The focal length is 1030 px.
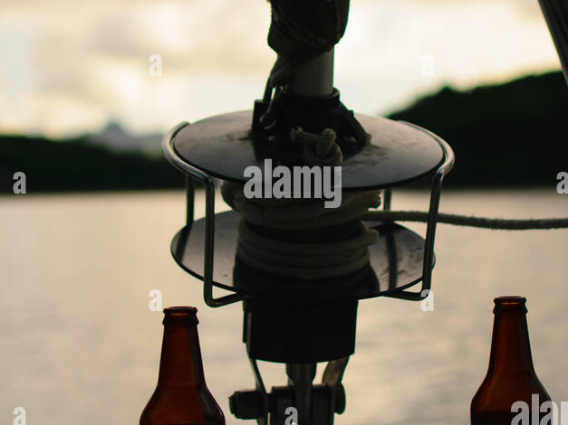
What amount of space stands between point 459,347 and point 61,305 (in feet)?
28.0

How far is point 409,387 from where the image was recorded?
36.1 feet

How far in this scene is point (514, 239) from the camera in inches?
1223

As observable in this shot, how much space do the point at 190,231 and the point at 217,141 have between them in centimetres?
15

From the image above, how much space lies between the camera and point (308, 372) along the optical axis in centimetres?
115

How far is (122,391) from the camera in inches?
450

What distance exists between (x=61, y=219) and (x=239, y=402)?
2050 inches

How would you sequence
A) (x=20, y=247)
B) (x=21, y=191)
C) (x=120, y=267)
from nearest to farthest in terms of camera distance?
1. (x=21, y=191)
2. (x=120, y=267)
3. (x=20, y=247)

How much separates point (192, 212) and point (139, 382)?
11.2 m

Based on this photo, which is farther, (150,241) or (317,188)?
(150,241)

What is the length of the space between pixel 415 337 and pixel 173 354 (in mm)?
13541

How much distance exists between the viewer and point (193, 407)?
2.82 ft

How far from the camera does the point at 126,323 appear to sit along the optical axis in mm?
16718

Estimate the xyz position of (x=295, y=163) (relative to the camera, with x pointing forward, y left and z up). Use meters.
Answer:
(0.98, -0.01, 0.05)

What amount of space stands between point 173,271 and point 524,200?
22719 millimetres

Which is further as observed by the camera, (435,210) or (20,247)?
(20,247)

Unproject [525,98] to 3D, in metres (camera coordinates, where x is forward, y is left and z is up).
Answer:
(32.83, -7.70, 3.65)

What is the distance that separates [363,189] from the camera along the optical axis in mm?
941

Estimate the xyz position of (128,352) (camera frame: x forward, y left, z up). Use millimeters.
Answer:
(14088, 2128, -1914)

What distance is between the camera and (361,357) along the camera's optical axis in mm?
12696

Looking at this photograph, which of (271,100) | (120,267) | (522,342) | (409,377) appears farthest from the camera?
(120,267)

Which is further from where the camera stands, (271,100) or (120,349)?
(120,349)

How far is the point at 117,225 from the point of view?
4603cm
